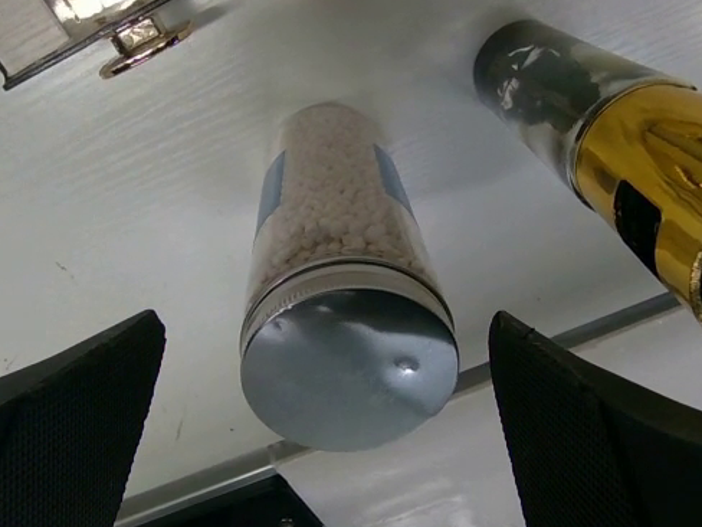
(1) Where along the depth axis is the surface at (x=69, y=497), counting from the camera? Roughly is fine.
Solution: About 0.10 meters from the camera.
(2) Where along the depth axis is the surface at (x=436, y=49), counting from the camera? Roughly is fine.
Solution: About 0.25 meters from the camera.
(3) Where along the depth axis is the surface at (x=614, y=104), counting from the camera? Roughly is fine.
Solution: About 0.15 meters from the camera.
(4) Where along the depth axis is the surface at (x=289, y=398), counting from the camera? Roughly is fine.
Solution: About 0.15 meters from the camera.
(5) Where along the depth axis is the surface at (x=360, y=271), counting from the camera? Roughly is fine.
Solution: About 0.14 meters from the camera.
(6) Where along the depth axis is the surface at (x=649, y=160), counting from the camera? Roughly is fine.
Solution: About 0.13 meters from the camera.
